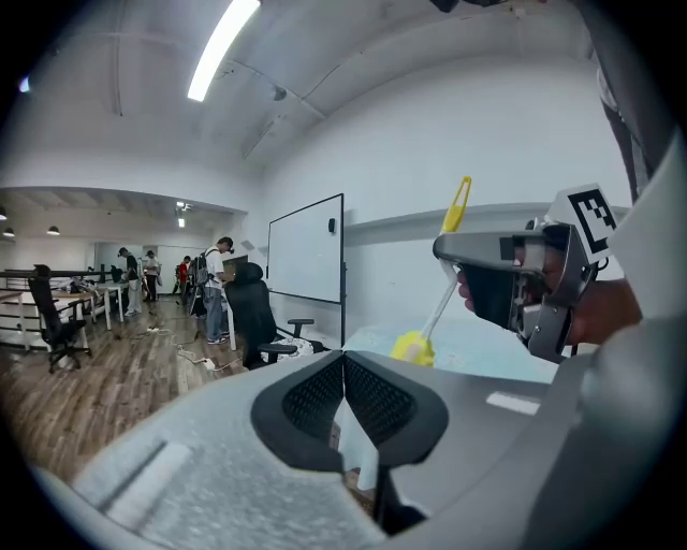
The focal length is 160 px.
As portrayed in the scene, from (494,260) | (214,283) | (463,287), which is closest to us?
(494,260)

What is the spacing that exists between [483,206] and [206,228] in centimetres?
657.0

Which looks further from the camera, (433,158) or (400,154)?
(400,154)

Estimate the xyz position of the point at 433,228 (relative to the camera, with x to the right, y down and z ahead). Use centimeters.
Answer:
(68.0, -33.1, 113.7)

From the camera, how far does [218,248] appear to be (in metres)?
1.844

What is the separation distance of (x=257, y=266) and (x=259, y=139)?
240.7 cm

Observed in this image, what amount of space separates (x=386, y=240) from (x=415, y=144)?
847 millimetres

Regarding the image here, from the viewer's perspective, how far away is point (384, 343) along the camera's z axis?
0.736m

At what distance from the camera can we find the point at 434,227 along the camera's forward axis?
44.57 inches

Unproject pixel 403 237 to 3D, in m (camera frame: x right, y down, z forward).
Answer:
(0.484, -0.277, 1.289)

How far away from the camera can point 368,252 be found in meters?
1.490

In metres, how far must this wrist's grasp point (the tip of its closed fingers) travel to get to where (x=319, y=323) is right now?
1.888

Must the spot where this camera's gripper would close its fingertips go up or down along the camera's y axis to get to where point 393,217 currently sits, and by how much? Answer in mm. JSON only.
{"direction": "up", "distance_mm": 469}

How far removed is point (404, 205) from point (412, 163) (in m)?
0.362

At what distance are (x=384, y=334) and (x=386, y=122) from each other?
181.5 centimetres

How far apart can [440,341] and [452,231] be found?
0.756 m

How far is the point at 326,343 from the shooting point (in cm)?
179.0

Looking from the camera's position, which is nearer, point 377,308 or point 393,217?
point 393,217

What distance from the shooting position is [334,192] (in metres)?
1.586

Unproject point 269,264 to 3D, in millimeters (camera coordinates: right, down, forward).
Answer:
(-999, -85, 2044)

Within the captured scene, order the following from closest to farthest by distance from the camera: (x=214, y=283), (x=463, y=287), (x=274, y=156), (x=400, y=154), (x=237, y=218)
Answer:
(x=463, y=287) → (x=400, y=154) → (x=214, y=283) → (x=274, y=156) → (x=237, y=218)

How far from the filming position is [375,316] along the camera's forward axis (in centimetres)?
143.0

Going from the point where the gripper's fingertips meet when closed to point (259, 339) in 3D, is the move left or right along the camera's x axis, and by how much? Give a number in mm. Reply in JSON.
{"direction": "left", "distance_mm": 654}

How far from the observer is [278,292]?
74.10 inches

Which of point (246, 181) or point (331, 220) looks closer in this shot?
point (331, 220)

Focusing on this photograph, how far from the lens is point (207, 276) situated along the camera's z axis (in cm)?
182.2

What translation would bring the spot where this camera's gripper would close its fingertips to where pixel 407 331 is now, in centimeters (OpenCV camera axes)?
(34.6, 28.9, 74.3)
